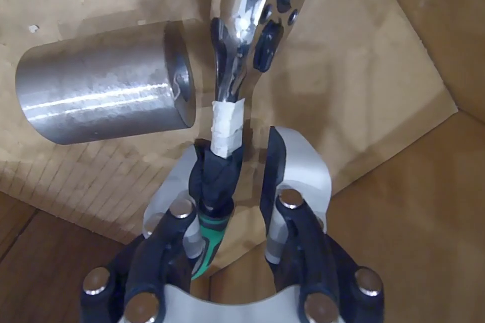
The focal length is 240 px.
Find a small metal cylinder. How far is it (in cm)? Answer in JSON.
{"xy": [121, 83], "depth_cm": 7.7}
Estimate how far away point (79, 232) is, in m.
0.161
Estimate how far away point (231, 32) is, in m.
0.074
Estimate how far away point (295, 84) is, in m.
0.117
